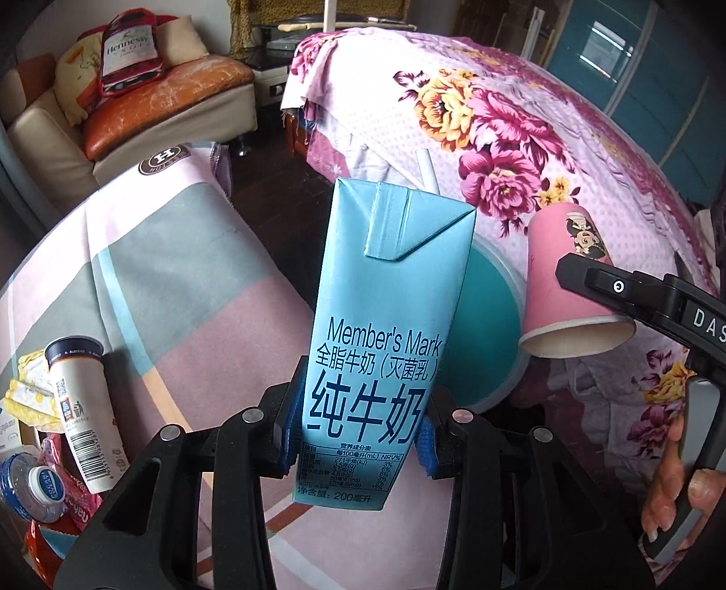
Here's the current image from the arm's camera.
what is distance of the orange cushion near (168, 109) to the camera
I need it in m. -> 0.579 m
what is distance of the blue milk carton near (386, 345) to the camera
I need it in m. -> 0.077 m
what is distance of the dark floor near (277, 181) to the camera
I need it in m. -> 0.969 m
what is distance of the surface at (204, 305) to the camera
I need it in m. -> 0.193 m
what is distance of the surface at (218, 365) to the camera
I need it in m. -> 0.175 m
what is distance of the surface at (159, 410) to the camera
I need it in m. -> 0.152 m
